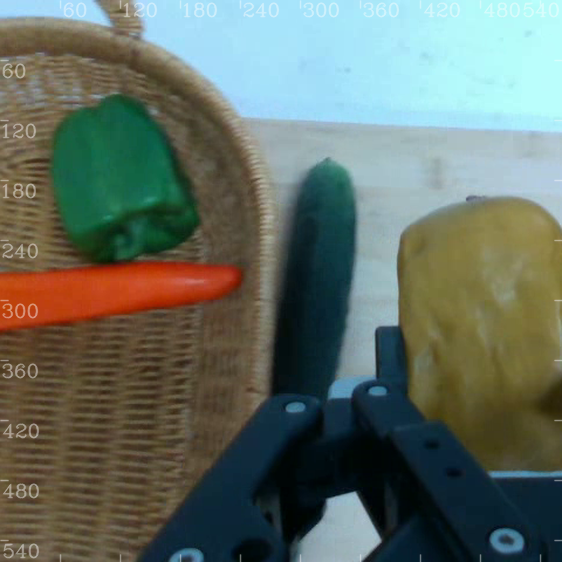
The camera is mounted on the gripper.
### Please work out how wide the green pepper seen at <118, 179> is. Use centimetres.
6.6

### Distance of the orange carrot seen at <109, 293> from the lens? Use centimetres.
38.7

